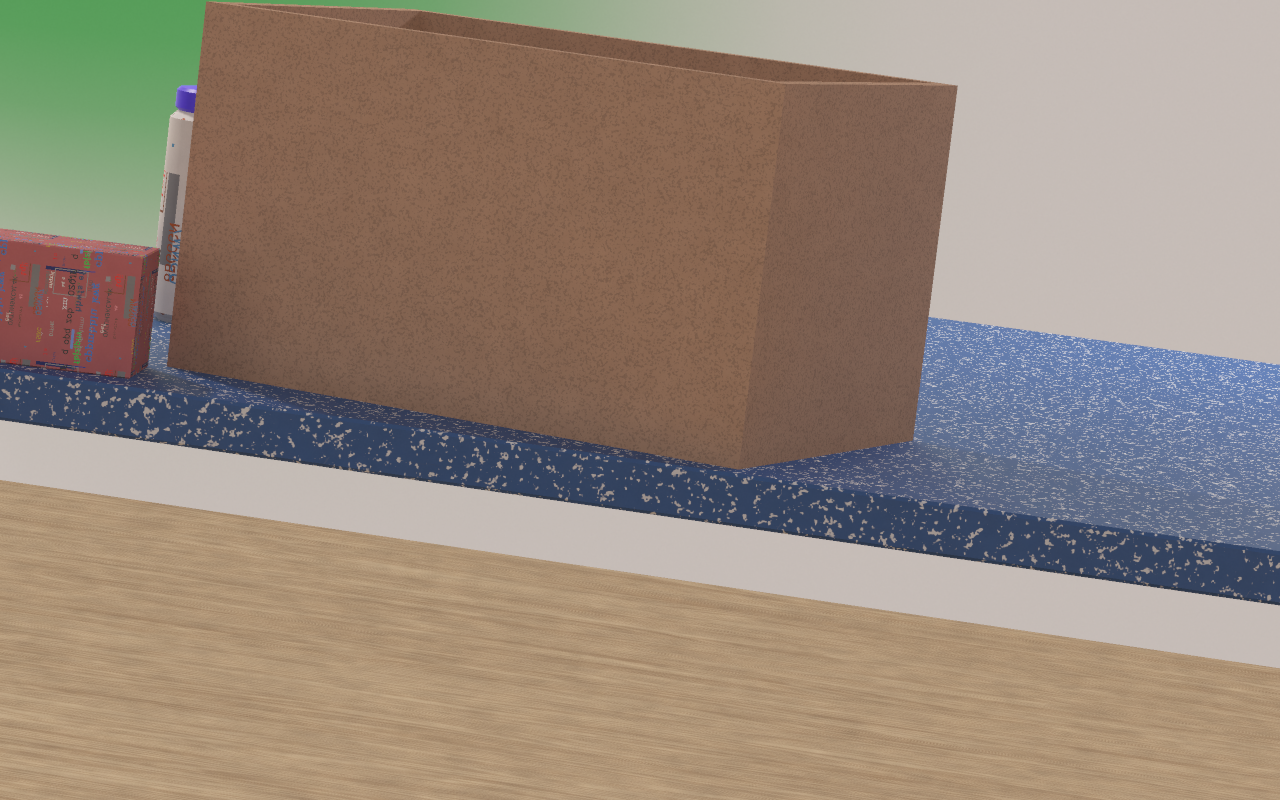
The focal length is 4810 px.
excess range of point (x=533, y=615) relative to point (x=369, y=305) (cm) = 420
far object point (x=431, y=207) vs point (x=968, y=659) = point (x=968, y=659)
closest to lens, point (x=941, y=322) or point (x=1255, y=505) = point (x=1255, y=505)
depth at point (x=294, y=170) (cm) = 284
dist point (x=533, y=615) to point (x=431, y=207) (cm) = 424
